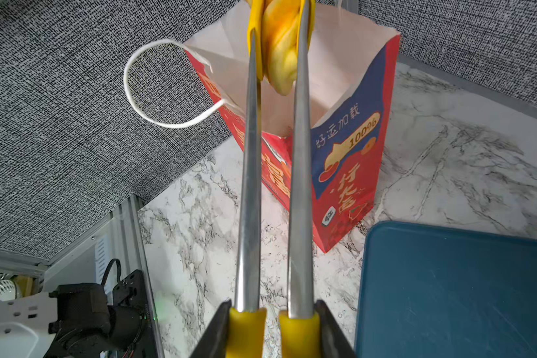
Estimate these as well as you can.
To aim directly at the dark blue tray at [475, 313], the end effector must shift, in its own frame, down.
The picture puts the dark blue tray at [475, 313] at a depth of 26 cm.
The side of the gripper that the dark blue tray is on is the right.
